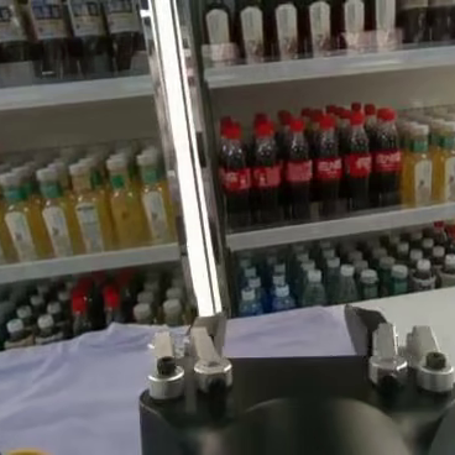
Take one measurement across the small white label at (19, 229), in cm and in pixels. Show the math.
Physical span ≈ 11.1 cm
Opposite edges: (13, 211), (29, 260)
Apparent span = √((29 − 13)² + (260 − 211)²) = 52 px
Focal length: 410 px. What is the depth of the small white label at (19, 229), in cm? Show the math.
Depth = focal length × physical span ÷ apparent span = 410 × 11.1 ÷ 52 = 87.5 cm
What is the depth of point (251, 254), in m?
1.18
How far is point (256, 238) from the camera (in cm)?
91.4
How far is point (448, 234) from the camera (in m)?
1.14
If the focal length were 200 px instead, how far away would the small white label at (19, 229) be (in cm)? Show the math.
Depth = focal length × physical span ÷ apparent span = 200 × 11.1 ÷ 52 = 42.7 cm
